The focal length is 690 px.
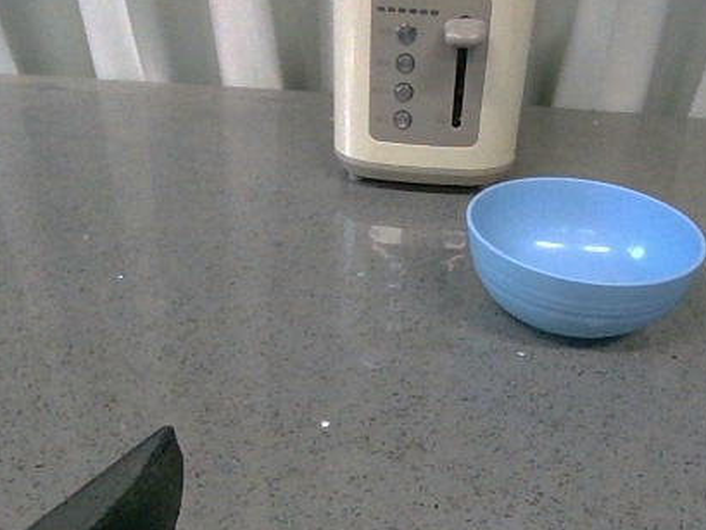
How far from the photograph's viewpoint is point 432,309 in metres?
0.420

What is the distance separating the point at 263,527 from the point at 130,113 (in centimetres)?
60.8

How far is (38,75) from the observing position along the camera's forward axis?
919 mm

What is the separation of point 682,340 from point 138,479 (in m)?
0.374

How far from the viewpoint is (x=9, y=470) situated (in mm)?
303

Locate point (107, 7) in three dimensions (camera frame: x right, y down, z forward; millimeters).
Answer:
(-279, -294, 825)

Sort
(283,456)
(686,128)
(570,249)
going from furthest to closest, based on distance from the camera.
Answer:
(686,128)
(570,249)
(283,456)

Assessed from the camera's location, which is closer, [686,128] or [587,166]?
[587,166]

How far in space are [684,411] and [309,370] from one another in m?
0.194

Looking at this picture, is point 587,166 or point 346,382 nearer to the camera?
point 346,382

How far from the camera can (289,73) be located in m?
0.853

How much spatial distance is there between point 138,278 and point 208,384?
5.03 inches

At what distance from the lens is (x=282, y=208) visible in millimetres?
554

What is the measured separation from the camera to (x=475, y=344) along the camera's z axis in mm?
388

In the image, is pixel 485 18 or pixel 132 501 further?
pixel 485 18

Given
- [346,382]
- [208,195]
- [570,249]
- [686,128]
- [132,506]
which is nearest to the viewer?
[132,506]

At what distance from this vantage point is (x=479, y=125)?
532 millimetres

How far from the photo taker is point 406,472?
0.980 feet

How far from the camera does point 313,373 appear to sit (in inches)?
14.27

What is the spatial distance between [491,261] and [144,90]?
0.629 meters

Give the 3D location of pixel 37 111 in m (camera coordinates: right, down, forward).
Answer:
(-0.341, -0.165, 0.779)

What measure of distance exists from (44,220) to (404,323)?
297 mm

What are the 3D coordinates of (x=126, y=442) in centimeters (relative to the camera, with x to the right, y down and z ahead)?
(-10.3, 8.2, 31.7)
